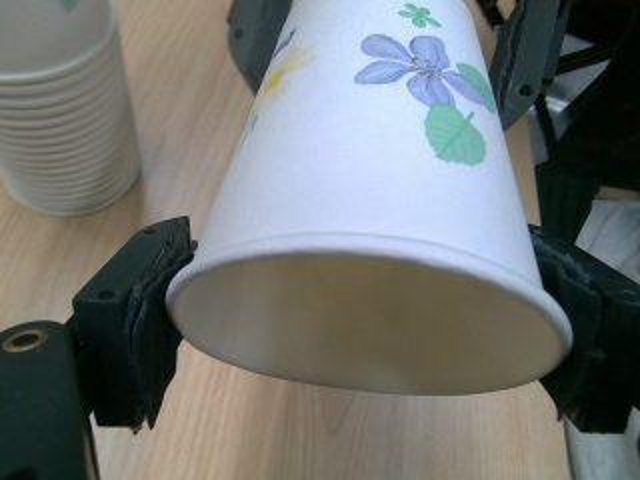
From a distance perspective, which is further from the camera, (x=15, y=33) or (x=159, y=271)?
(x=15, y=33)

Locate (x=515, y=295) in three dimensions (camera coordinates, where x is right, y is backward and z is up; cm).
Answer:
(2.6, -5.9, -0.7)

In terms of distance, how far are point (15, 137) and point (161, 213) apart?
0.271 feet

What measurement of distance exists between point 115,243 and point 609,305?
218mm

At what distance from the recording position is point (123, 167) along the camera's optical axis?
0.223 meters

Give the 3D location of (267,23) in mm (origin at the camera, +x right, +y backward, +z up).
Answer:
(-16, -130, 66)

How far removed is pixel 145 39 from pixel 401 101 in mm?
292

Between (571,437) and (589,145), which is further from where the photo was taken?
(589,145)

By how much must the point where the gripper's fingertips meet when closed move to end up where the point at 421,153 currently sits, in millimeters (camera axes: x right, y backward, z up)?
(11, 50, 14)

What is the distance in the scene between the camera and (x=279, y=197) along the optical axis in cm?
5.9

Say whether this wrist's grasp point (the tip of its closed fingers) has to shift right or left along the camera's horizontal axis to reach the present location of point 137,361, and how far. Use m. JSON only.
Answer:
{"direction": "left", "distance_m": 0.033}

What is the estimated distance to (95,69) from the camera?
16.5 centimetres

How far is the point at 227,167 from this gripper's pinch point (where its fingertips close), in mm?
170

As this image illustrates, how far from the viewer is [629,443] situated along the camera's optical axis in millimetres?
238

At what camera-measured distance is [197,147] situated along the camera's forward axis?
265 millimetres

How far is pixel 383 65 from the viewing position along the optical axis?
7.1cm

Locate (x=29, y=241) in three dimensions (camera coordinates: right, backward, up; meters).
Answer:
(-0.149, -0.213, -0.001)

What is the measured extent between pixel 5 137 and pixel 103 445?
0.447 feet

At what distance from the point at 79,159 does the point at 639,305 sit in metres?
0.208

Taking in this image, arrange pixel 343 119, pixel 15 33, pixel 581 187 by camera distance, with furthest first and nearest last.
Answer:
pixel 581 187 → pixel 15 33 → pixel 343 119

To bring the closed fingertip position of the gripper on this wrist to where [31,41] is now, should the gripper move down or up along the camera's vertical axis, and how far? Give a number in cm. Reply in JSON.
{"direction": "up", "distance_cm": 6.9}

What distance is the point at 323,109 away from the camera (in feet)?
0.218

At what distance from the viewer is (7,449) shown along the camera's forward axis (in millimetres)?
46

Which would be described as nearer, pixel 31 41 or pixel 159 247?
pixel 159 247

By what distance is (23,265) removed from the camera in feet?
0.679

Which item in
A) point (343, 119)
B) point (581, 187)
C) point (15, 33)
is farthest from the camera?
point (581, 187)

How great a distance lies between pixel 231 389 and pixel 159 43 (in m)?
0.239
